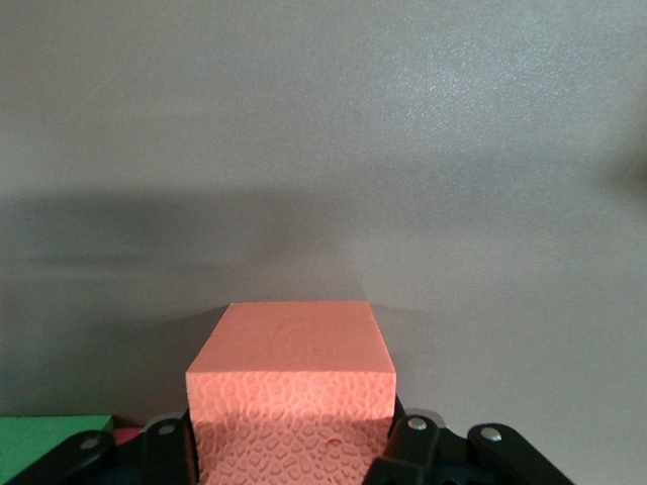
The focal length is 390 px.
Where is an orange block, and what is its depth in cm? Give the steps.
Pixel: (290, 381)
Endpoints: (188, 393), (394, 393)
Size in the image = 394 - 188 = 206 px
Real size ≈ 5.9 cm
Distance from the camera = focal length * real size / size in the image = 390 * 5.9 / 206 = 11.2 cm
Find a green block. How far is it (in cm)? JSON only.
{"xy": [27, 439], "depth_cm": 17.0}
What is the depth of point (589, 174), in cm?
15.4
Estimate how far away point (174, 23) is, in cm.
14.1
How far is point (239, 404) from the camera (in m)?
0.111
